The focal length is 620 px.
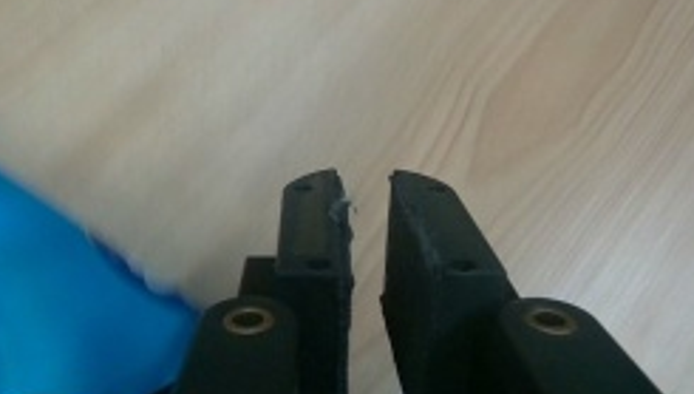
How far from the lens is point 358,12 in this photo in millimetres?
172

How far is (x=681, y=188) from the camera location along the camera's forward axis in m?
0.160

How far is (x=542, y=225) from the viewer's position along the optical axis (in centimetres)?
15.2

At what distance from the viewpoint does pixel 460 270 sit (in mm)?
80

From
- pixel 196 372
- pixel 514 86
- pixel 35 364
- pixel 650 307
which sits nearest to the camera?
pixel 196 372

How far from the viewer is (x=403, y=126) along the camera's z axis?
0.159 m

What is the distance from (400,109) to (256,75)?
1.53 inches

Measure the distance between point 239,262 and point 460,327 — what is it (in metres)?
0.074

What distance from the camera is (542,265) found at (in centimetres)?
14.8

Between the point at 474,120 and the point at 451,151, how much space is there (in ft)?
0.037

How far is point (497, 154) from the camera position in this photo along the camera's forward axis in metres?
0.159

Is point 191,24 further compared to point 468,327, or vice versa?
point 191,24

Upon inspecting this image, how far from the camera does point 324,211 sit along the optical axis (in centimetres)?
9.5

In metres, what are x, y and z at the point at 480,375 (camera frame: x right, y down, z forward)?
(0.016, 0.022, 0.078)

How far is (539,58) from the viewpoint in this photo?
17.1 centimetres

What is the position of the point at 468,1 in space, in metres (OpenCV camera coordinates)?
(0.034, -0.055, 0.177)

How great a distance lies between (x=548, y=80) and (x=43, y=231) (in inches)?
5.26

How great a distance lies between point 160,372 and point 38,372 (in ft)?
0.076

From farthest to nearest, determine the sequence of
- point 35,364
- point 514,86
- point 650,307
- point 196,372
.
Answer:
point 514,86
point 650,307
point 35,364
point 196,372

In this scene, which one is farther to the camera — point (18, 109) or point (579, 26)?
point (579, 26)

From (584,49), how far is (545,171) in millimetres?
41

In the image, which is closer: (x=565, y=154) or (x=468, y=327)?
(x=468, y=327)

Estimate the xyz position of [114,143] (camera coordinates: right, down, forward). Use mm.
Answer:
(-58, -13, 150)
